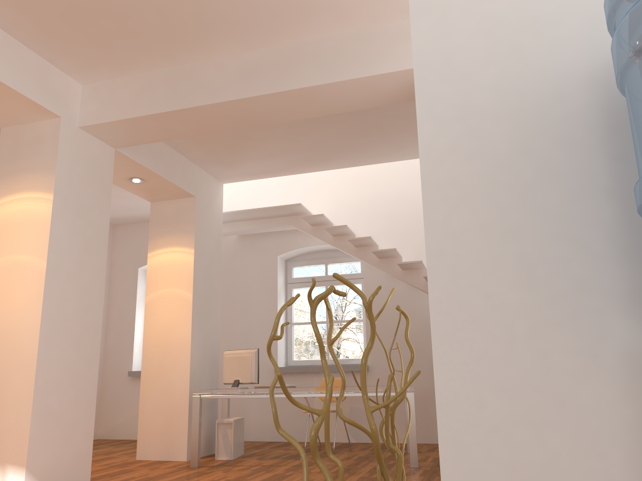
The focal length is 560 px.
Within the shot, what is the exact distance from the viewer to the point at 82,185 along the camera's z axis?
4.80 m

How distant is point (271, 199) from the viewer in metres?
8.55

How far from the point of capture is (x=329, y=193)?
8.29 metres

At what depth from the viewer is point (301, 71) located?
4266 mm

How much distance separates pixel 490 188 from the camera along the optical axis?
3.88ft

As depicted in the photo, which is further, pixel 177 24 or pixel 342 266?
pixel 342 266

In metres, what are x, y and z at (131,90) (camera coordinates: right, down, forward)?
(-1.61, -1.28, 4.73)

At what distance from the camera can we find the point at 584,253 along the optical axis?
1.10 m

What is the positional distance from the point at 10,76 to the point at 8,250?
1.36 metres

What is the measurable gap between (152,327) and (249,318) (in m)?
1.97

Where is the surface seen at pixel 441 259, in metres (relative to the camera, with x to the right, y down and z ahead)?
(0.26, 0.04, 1.18)

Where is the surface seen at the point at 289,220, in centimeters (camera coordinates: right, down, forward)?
(-44, -28, 764)

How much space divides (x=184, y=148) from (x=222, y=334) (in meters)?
3.17

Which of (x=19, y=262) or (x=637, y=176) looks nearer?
(x=637, y=176)

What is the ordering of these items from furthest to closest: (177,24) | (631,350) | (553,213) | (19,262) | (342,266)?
(342,266) > (19,262) > (177,24) > (553,213) > (631,350)

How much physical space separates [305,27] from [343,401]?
5.09m

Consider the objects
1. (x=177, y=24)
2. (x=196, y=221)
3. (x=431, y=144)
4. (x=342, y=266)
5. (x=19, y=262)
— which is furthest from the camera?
(x=342, y=266)

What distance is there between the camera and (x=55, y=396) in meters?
4.29

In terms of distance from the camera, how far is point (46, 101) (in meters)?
4.48

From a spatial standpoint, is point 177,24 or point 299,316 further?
point 299,316

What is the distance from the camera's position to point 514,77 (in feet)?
4.01

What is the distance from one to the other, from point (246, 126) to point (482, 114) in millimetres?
3837

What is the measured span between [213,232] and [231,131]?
5.35ft
